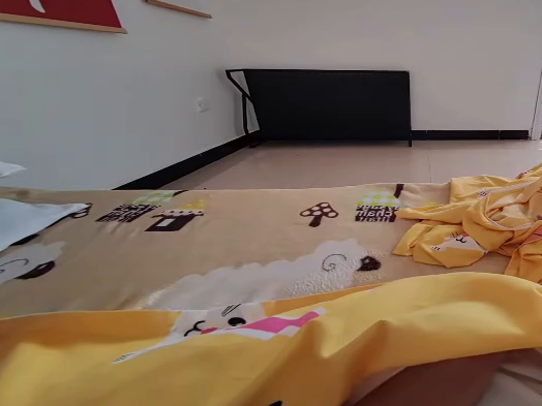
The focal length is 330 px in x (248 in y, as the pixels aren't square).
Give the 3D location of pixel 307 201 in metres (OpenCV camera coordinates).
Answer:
(0.080, -0.003, 0.900)

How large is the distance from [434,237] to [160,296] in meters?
0.440

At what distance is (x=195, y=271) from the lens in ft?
2.356

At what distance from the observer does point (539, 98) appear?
1874mm

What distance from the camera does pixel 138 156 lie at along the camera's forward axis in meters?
2.088

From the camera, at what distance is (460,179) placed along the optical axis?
78.1 centimetres

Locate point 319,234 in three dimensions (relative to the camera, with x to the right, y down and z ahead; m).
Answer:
(0.088, 0.088, 0.728)

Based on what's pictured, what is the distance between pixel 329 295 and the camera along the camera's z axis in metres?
0.412

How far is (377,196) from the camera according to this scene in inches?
33.12

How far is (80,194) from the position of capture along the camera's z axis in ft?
4.111

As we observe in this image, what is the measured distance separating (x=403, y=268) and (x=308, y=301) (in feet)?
0.684

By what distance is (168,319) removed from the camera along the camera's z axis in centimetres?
44.7

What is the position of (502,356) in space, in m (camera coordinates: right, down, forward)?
(0.146, 0.145, 0.203)

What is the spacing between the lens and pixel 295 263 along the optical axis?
0.651 m
